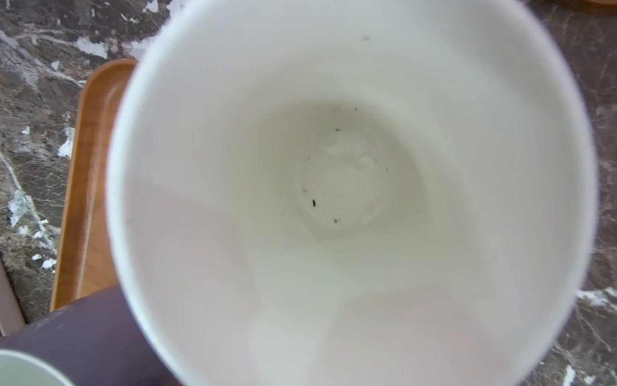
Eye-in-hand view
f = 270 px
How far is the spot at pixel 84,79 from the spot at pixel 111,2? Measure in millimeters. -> 54
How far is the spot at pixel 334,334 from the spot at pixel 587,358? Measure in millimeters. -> 226
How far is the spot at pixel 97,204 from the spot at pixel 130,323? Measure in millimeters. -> 96
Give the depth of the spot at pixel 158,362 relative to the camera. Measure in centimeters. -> 16.9
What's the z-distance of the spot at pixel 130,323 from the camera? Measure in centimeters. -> 16.7
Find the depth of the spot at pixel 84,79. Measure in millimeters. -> 211
